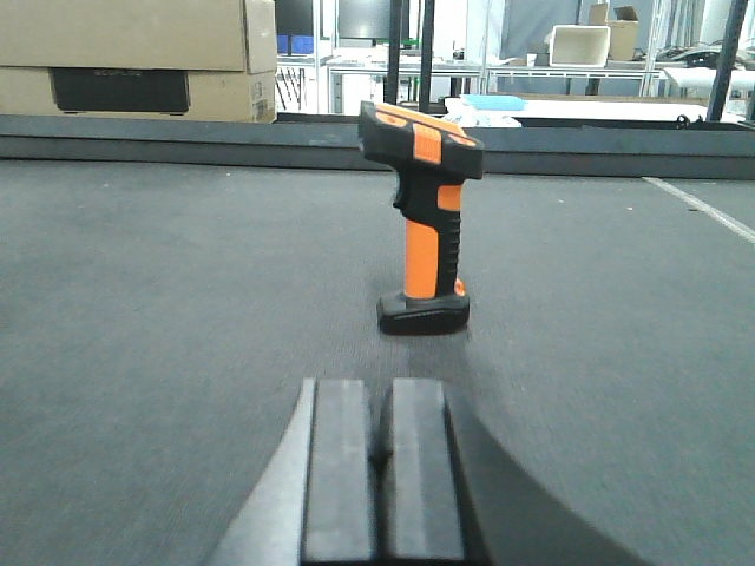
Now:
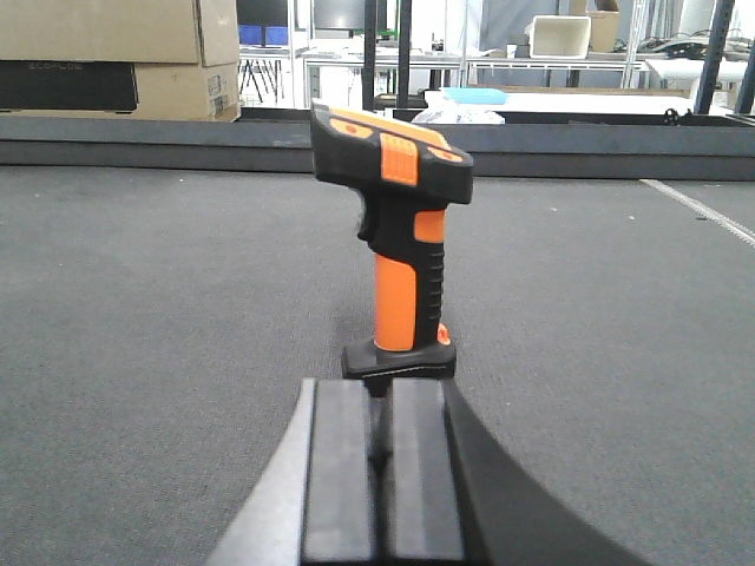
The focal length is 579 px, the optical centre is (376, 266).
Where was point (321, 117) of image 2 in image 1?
[368, 111]
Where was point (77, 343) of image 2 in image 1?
[163, 295]
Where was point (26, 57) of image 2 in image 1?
[93, 64]
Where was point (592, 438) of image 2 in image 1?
[576, 364]
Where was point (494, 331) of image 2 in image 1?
[502, 293]
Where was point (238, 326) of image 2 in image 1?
[291, 285]
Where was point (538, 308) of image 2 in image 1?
[540, 276]
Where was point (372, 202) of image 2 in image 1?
[405, 178]
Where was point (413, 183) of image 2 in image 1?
[437, 161]
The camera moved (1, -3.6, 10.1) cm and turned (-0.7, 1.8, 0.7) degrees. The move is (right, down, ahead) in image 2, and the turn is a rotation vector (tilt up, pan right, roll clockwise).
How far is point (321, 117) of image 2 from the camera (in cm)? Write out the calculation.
Same point in image 1: (368, 111)
Lens distortion: small
With the camera's turn undone = (368, 111) rotated by (0.7, -1.8, -0.7) degrees = (348, 103)
Disparity in x = 348 - 321 = 27 px
Pixels from centre = 348 - 376 = -28 px
Depth = (focal length × move right - pixels from centre × move ahead) / disparity = (579 × 1 - (-28) × 10.1) / 27 = (579 - (-282.8)) / 27 = 861.8 / 27 = 31.9 cm
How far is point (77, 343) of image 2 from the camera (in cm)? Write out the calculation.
Same point in image 1: (163, 295)
Lens distortion: small
With the camera's turn undone = (163, 295) rotated by (0.7, -1.8, -0.7) degrees = (143, 291)
Disparity in x = 143 - 77 = 66 px
Pixels from centre = 143 - 376 = -233 px
Depth = (focal length × move right - pixels from centre × move ahead) / disparity = (579 × 1 - (-233) × 10.1) / 66 = (579 - (-2353.3)) / 66 = 2932.3 / 66 = 44.4 cm
